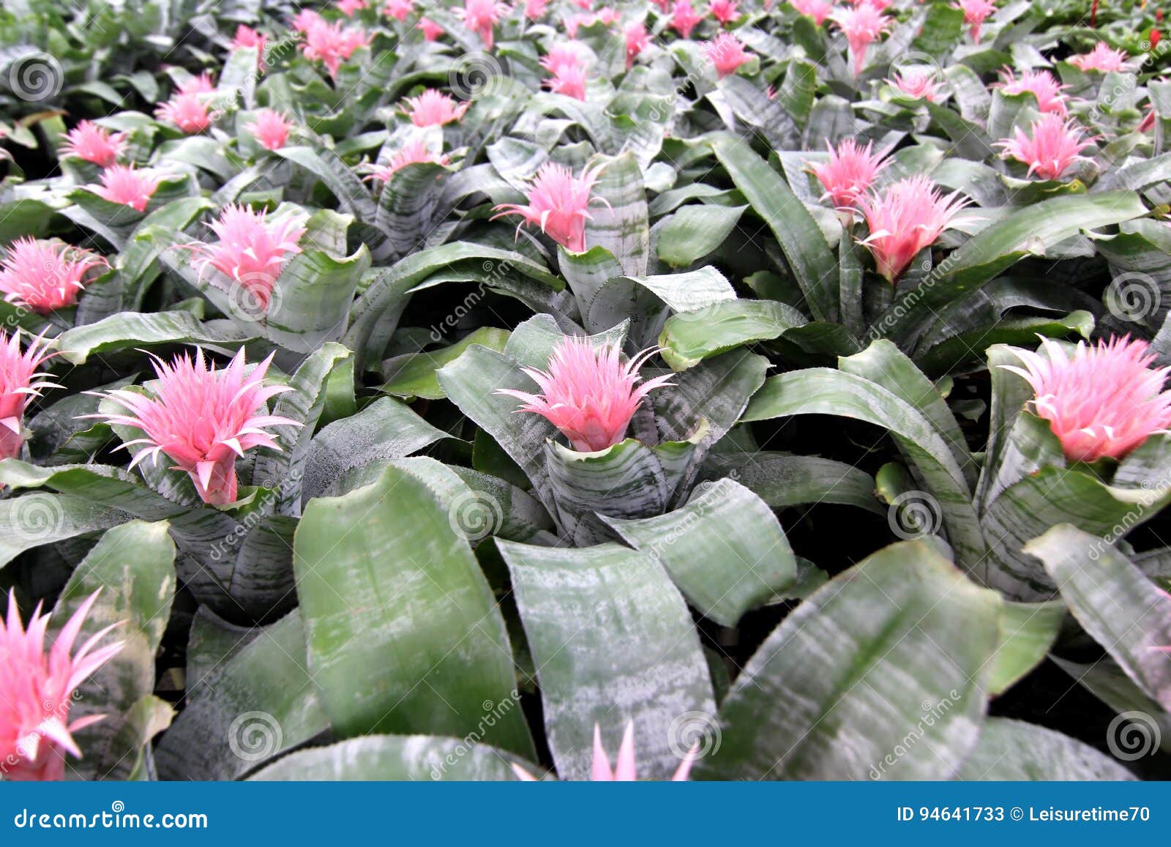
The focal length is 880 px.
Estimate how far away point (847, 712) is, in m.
0.434
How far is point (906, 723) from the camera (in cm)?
42.2
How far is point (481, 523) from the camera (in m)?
0.588
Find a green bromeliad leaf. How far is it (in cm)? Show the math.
Pixel: (866, 677)
Edge pixels: (700, 776), (997, 597)
Apparent span = sqrt((997 - 700)^2 + (776 - 597)^2) = 347 px
Real span: about 17.3 cm
Distance = focal length * real span / apparent span = 880 * 17.3 / 347 = 43.9 cm
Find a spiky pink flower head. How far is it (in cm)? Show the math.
Pixel: (202, 419)
Edge pixels: (87, 416), (296, 421)
Apparent span = sqrt((296 - 87)^2 + (421 - 416)^2) = 209 px
Real span: about 13.0 cm
Distance = focal length * real span / apparent span = 880 * 13.0 / 209 = 54.7 cm
